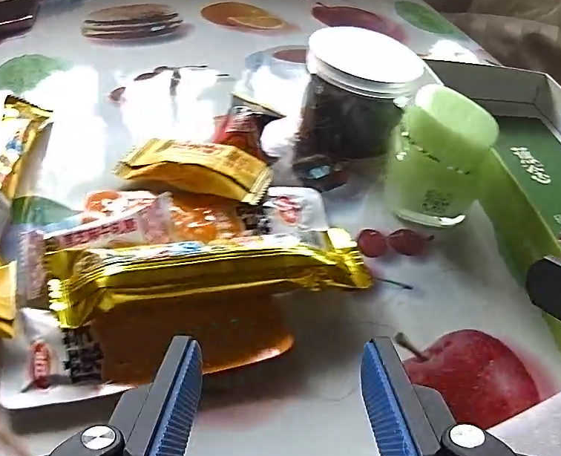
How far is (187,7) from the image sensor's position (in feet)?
1.33

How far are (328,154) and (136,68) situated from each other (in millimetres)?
161

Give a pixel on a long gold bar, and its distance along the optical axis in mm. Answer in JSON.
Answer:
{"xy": [205, 272], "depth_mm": 179}

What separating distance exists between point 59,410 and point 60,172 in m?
0.14

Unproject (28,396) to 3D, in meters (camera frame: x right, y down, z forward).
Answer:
(-0.100, 0.067, 0.152)

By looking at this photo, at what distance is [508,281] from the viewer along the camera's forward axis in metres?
0.23

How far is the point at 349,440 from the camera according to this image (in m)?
0.17

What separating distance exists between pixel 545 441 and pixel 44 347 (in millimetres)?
222

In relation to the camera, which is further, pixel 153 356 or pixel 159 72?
pixel 159 72

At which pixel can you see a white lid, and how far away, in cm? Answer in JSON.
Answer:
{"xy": [366, 57], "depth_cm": 25.1}

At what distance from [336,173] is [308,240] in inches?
3.02

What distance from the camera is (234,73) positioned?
32.9 cm

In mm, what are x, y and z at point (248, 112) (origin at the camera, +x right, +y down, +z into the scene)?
(-18, -66, 255)

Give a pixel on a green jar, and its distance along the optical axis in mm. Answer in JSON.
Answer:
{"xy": [443, 158], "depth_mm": 215}

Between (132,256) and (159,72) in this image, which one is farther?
(159,72)

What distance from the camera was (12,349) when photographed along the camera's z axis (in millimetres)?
162

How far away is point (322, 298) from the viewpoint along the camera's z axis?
20.9cm

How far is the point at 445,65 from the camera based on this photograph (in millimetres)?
326

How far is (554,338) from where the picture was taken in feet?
0.69

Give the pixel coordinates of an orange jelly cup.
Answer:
(199, 337)

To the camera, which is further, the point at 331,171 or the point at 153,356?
the point at 331,171
